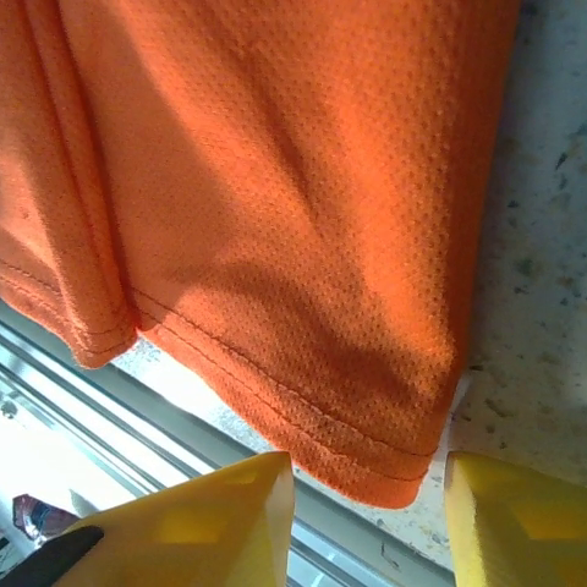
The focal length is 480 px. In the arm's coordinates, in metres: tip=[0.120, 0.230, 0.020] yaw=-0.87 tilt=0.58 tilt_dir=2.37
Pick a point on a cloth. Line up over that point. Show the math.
Cloth: pixel (241, 182)
Going straight down, the gripper lands at: (368, 476)
Error right in the image ≈ -0.030 m
Error up in the image ≈ 0.051 m
Image right, in the arm's axes = (cos(yaw), sin(yaw)) = (cos(-0.87), sin(-0.87)) = (0.645, -0.764)
Image up, in the arm's axes = (-sin(yaw), cos(yaw)) = (0.764, 0.645)
Move = error right × image right + error up × image up = -0.030 × (0.645, -0.764) + 0.051 × (0.764, 0.645) = (0.020, 0.056) m
New position = tip + move = (0.120, 0.230) + (0.020, 0.056) = (0.140, 0.286) m
Distance to move = √(0.020² + 0.056²) = 0.059 m
Lined up before the move (within 0.02 m)? 0.059 ≥ 0.02, so no
